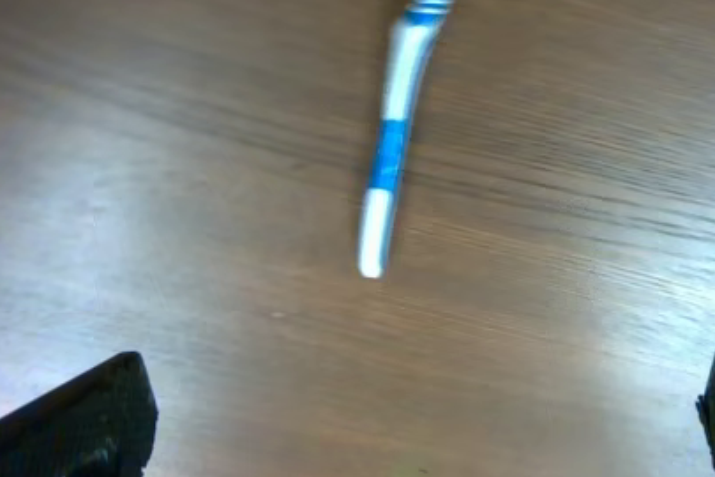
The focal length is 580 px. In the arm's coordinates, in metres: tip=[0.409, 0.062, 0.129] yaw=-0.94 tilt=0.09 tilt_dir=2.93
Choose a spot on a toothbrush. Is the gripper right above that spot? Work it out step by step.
Toothbrush: at (422, 18)
Spot straight below the gripper: (458, 87)
Offset right in the picture ≈ -0.013 m
Offset up in the picture ≈ 0.026 m
Picture right, in the arm's axes = (cos(yaw), sin(yaw)) = (cos(-0.94), sin(-0.94)) = (0.590, -0.808)
Picture up, in the arm's axes = (-sin(yaw), cos(yaw)) = (0.808, 0.590)
Move = offset right × picture right + offset up × picture up = -0.013 × (0.590, -0.808) + 0.026 × (0.808, 0.590) = (0.013, 0.026) m
New position = tip + move = (0.409, 0.062) + (0.013, 0.026) = (0.422, 0.088) m
Distance to move = √(0.013² + 0.026²) = 0.029 m
Lined up (within 0.02 m)? 0.029 ≥ 0.02, so no
